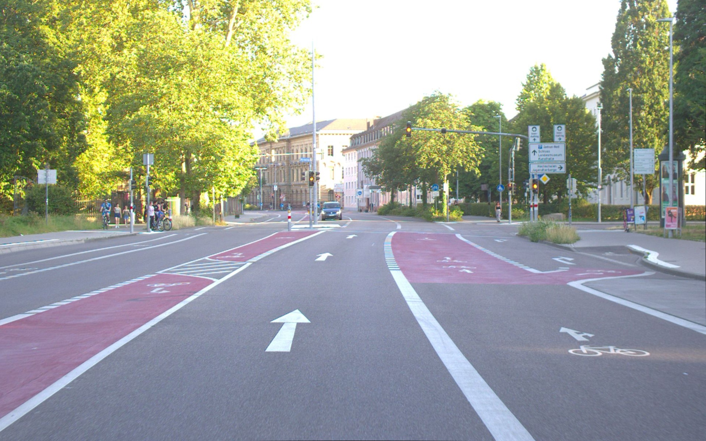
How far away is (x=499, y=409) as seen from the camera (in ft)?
29.7

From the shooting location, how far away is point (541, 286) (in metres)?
22.7

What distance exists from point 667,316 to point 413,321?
140 inches

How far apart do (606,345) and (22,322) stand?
7.14 meters

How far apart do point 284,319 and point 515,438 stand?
7.78 meters

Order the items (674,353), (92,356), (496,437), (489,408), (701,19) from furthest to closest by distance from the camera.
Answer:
1. (701,19)
2. (674,353)
3. (92,356)
4. (489,408)
5. (496,437)

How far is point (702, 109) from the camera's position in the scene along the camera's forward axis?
55.8m

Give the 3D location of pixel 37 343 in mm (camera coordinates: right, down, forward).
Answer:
(-3210, 1301, 12913)

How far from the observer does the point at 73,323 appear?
15139 mm

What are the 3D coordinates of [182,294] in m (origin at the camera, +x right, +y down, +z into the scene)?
(-2.61, 1.21, 19.56)

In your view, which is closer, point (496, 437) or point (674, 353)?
point (496, 437)

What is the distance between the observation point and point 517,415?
8823mm

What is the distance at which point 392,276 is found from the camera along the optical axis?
81.6ft

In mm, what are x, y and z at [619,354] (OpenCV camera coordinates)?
(2642, 1358, 12396)

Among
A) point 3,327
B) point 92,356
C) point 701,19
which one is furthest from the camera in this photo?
point 701,19

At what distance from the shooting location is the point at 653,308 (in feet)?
59.1

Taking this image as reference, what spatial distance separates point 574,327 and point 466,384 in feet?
16.6

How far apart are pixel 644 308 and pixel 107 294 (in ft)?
27.7

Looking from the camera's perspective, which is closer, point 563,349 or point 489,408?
point 489,408

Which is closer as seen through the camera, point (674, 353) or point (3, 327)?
point (674, 353)

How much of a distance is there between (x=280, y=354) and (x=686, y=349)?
4.19 meters

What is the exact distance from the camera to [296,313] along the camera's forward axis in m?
16.4

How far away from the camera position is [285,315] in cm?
1622
